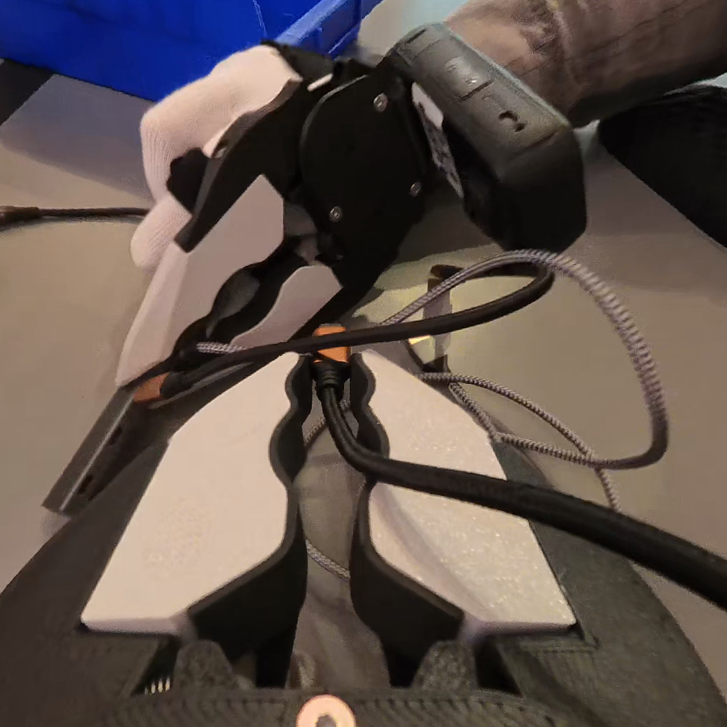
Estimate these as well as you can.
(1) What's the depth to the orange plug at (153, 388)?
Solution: 191 millimeters
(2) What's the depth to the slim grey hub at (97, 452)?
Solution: 177 millimeters
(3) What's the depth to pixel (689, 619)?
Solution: 177 millimeters
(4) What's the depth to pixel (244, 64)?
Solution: 194 millimeters
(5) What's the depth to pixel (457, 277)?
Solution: 172 millimeters
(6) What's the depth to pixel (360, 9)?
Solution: 393 millimeters
